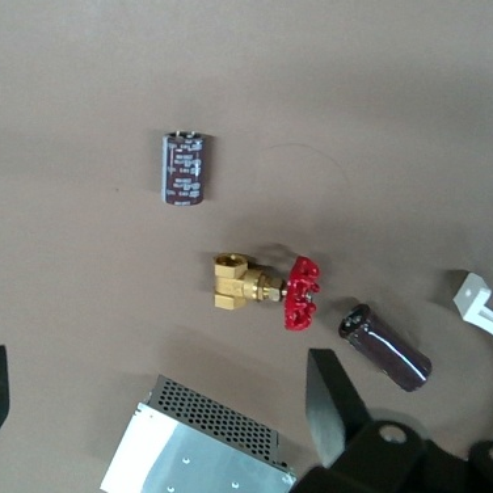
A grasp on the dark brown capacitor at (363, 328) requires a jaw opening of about 2.5 cm.
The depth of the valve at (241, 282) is 35.7 cm.
